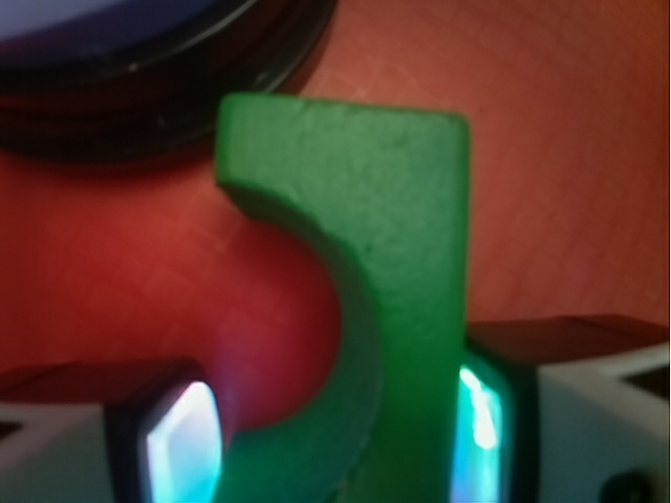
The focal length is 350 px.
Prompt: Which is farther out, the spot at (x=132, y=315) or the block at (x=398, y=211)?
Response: the spot at (x=132, y=315)

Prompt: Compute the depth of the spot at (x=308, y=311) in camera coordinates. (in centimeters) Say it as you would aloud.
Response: seven centimetres

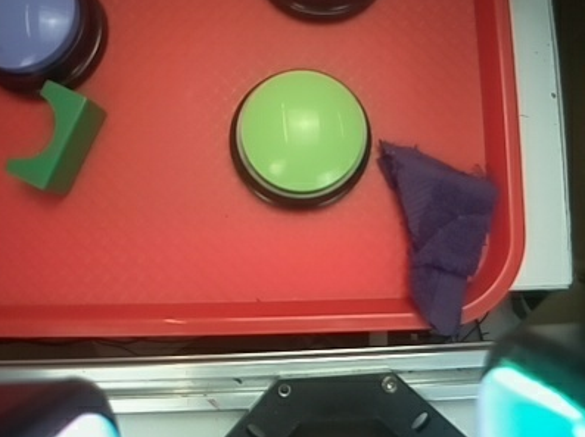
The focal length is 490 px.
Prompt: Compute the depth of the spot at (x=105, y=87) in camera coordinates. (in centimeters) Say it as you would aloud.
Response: thirty-one centimetres

